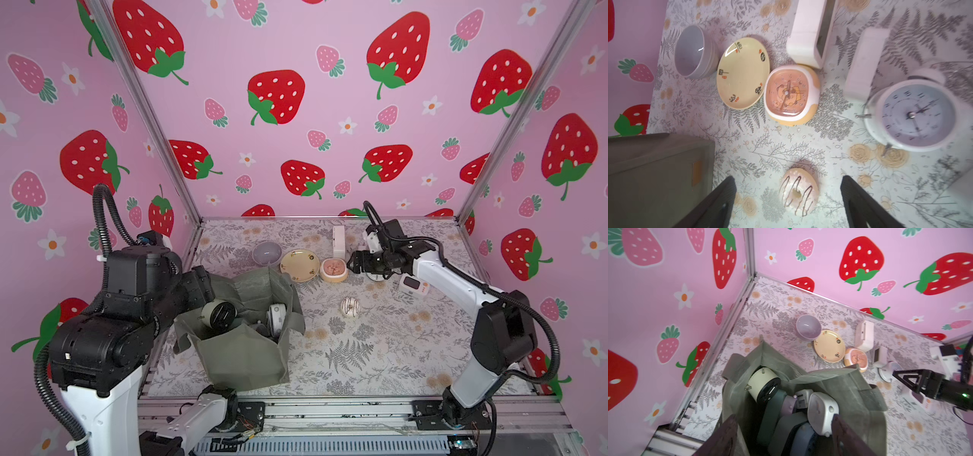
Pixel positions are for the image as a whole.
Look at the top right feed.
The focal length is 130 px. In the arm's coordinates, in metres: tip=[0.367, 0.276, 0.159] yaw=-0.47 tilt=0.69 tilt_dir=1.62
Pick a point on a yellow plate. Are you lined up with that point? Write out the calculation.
Yellow plate: at (743, 73)
Going straight down, the gripper lands at: (820, 152)
Error right in the picture ≈ -0.174 m
Error up in the picture ≈ 0.159 m
Picture right, in the arm's axes = (cos(yaw), sin(yaw)) = (cos(-0.47), sin(-0.47)) = (0.892, -0.453)
Picture up, in the arm's axes = (-sin(yaw), cos(yaw)) = (0.453, 0.892)
Move = error right × picture right + error up × picture up = -0.174 × (0.892, -0.453) + 0.159 × (0.453, 0.892) = (-0.083, 0.221) m
Target = tip + move = (0.367, 0.276) + (-0.083, 0.221) = (0.284, 0.497) m
Length of the move = √((-0.083)² + 0.221²) = 0.236 m
Lined up (within 0.02 m)? 0.236 ≥ 0.02, so no
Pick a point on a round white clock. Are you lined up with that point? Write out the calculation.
Round white clock: at (909, 114)
Going straight down, the gripper lands at: (820, 152)
Error right in the picture ≈ 0.109 m
Error up in the picture ≈ 0.054 m
Picture right, in the arm's axes = (cos(yaw), sin(yaw)) = (cos(-0.47), sin(-0.47)) = (0.892, -0.453)
Picture up, in the arm's axes = (-sin(yaw), cos(yaw)) = (0.453, 0.892)
Move = error right × picture right + error up × picture up = 0.109 × (0.892, -0.453) + 0.054 × (0.453, 0.892) = (0.122, -0.001) m
Target = tip + move = (0.367, 0.276) + (0.122, -0.001) = (0.489, 0.275) m
Length of the move = √(0.122² + (-0.001)²) = 0.122 m
Lined up (within 0.02 m)? 0.122 ≥ 0.02, so no
